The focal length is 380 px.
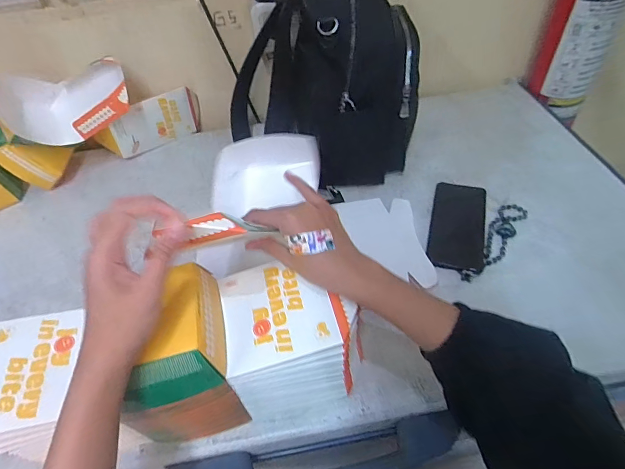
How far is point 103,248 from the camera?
10.52 inches

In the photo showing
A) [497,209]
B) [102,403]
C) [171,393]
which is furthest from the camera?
[497,209]

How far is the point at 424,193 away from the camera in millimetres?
630

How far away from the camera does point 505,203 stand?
23.59 inches

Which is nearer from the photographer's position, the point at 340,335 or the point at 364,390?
the point at 340,335

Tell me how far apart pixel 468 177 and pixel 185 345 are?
538mm

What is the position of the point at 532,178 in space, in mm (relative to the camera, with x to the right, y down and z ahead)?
(362, -92, 632)

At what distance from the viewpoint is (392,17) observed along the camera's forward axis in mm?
529

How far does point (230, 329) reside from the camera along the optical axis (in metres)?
0.363

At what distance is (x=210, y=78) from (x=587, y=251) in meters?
0.700

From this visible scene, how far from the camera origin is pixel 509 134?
27.33 inches

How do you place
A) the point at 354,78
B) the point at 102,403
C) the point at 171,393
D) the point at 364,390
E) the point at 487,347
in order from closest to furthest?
1. the point at 102,403
2. the point at 171,393
3. the point at 487,347
4. the point at 364,390
5. the point at 354,78

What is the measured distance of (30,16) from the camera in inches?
24.89

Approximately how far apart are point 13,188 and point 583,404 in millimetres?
865

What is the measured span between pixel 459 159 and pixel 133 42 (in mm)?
621

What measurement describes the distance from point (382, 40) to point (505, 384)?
0.442 meters

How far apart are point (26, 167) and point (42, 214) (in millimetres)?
82

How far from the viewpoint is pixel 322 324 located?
1.139ft

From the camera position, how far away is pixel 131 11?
65.3cm

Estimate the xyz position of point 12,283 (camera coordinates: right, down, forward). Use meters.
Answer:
(-0.450, 0.073, 0.574)

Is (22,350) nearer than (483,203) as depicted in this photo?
Yes

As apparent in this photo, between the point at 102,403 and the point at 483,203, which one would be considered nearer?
the point at 102,403

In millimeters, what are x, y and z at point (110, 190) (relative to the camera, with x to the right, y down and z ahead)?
(-371, -81, 703)
